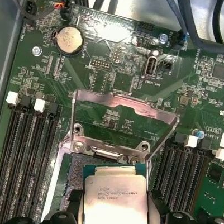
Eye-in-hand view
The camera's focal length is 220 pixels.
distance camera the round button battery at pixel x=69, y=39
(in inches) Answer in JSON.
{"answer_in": 6.6}

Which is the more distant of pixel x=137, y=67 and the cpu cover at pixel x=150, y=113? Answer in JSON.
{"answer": "pixel x=137, y=67"}

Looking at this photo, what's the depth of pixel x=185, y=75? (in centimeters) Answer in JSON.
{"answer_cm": 18.0}

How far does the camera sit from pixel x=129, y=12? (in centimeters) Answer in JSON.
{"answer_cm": 19.0}

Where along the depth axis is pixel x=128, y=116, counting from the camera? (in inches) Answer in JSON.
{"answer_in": 7.0}

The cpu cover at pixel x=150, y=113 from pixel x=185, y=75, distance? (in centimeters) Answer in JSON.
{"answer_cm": 7.3}

